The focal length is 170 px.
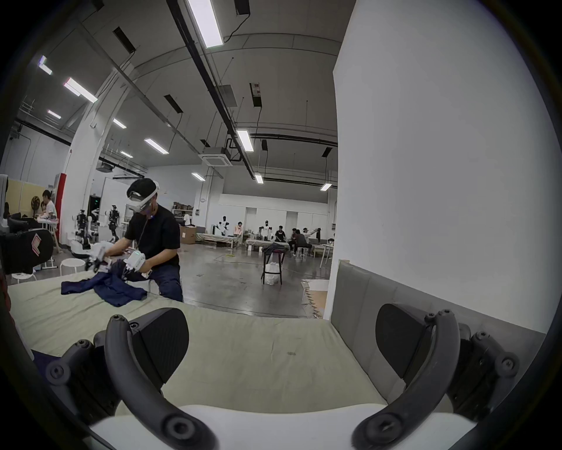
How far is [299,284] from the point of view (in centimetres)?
318.2

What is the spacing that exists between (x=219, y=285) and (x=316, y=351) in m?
2.398

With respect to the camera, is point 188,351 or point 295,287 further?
point 295,287

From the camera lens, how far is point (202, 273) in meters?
3.105

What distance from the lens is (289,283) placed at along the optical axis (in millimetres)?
3172

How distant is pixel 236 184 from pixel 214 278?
17.415 ft

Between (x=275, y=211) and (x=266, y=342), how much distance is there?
6.893 meters

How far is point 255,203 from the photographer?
7370 millimetres

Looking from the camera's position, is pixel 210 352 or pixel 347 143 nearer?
pixel 210 352

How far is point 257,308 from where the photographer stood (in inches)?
77.27

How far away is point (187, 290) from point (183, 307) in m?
1.645

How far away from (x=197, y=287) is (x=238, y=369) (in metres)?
2.303

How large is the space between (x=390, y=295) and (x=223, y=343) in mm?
666

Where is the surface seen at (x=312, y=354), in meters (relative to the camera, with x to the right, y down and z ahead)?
(0.131, 0.544, 0.558)

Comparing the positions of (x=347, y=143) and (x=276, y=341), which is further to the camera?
(x=347, y=143)

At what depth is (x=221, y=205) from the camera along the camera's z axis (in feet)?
23.569

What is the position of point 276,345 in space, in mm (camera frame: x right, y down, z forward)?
(-22, 532, 613)

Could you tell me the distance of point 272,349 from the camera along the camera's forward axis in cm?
58.2

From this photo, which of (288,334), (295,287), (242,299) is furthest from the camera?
(295,287)

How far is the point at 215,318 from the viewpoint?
76.7 centimetres

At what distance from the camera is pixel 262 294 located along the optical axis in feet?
8.086

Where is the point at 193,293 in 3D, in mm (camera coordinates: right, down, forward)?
(-1271, 993, 2072)

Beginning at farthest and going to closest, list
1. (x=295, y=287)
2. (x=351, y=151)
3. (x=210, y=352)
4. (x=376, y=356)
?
(x=295, y=287)
(x=351, y=151)
(x=210, y=352)
(x=376, y=356)
